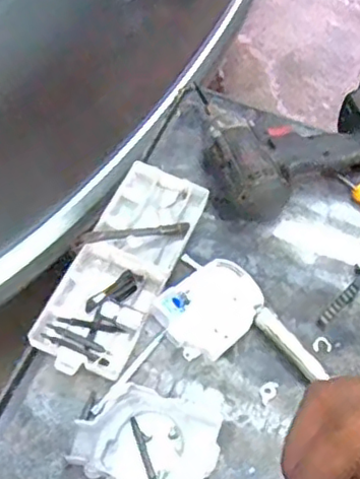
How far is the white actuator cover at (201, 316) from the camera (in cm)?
58.8
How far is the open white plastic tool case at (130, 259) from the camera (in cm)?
60.4
